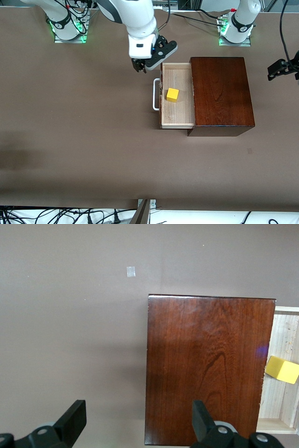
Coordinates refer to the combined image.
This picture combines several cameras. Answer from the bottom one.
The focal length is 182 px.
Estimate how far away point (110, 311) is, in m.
0.57
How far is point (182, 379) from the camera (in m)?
0.39
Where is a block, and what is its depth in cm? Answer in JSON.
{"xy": [282, 369], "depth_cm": 43.1}
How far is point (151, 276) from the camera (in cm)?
55.0
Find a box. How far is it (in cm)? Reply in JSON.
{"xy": [210, 364], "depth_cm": 38.2}
